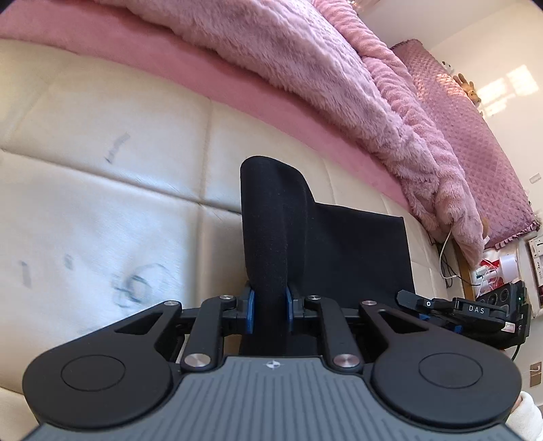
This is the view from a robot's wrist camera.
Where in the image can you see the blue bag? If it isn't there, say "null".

null

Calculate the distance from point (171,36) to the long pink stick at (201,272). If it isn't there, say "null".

null

Estimate depth: the fluffy pink blanket at (305,68). If it isn't there, say "null".

roughly 33.7 cm

